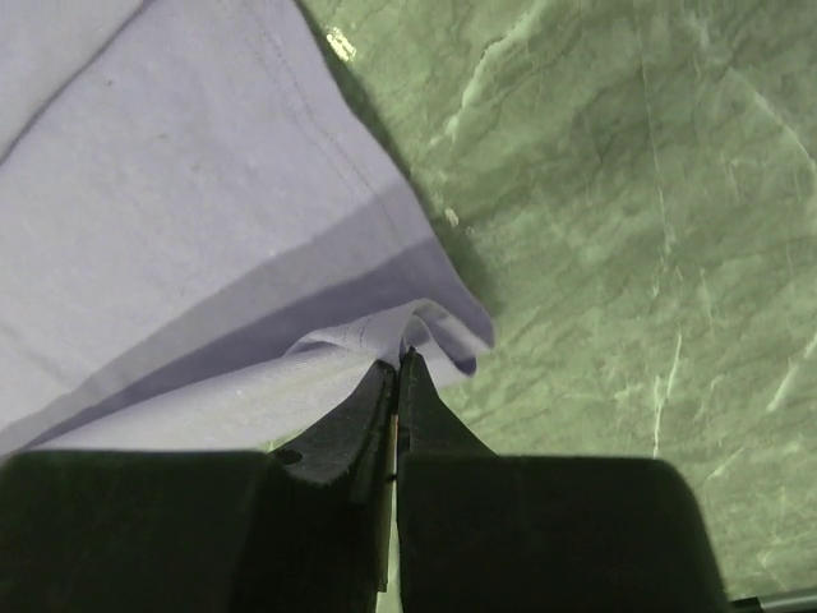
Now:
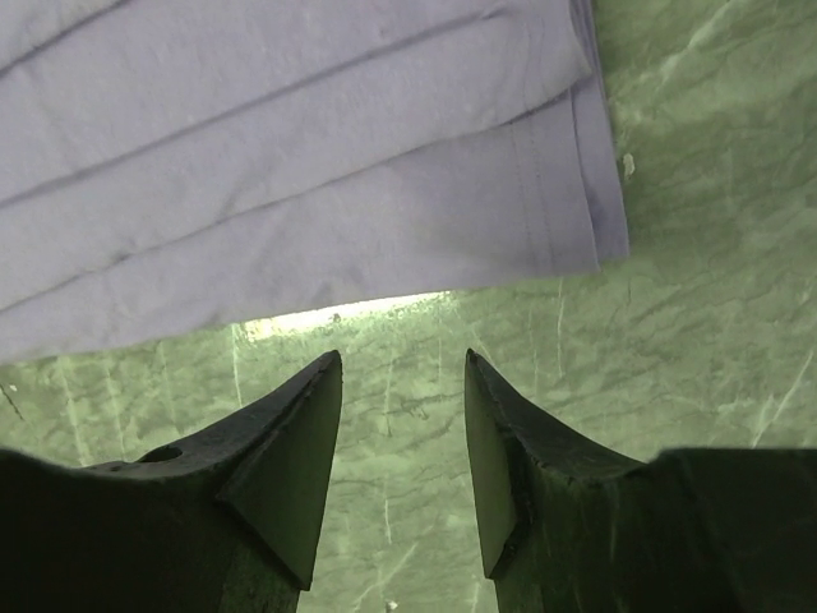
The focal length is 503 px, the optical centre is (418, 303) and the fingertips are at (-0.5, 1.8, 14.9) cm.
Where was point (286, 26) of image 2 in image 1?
[116, 182]
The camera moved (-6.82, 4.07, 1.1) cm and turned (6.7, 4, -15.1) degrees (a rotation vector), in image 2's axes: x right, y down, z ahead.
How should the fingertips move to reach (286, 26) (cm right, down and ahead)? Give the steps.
Same point in image 1: (116, 182)
Lens distortion: small
Without the rotation = (116, 182) rotated by (-6.7, -4, 15.1) degrees = (112, 159)
Disparity in x = 112 - 286 = -174 px
Pixels from centre = 112 - 418 = -306 px
Depth = (focal length * move right - pixels from centre * move ahead) / disparity = (503 * (-6.82) - (-306) * 1.1) / (-174) = (-3430.46 - (-336.6)) / (-174) = -3093.86 / (-174) = 17.8 cm
Right of the camera = (x - centre x) * depth / focal length = (286 - 418) * 17.8 / 503 = -4.7 cm
Down from the camera = (y - centre y) * depth / focal length = (26 - 303) * 17.8 / 503 = -9.8 cm
Offset = (right, down, depth) - fingertips = (-4.7, -9.8, 17.8) - (-0.5, 1.8, 14.9) = (-4.2, -11.6, 2.9) cm
Is that point where the fingertips would close? no
